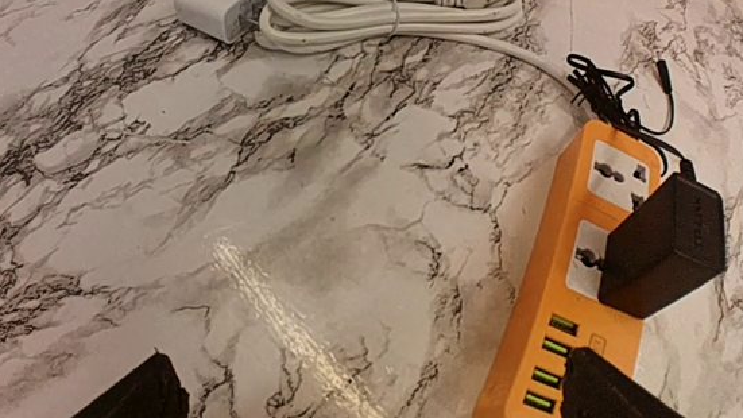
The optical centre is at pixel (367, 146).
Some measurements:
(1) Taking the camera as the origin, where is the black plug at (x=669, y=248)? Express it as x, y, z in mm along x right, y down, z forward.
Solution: (98, 33, 123)
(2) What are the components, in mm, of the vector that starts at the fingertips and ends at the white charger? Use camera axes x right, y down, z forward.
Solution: (-86, -136, 152)
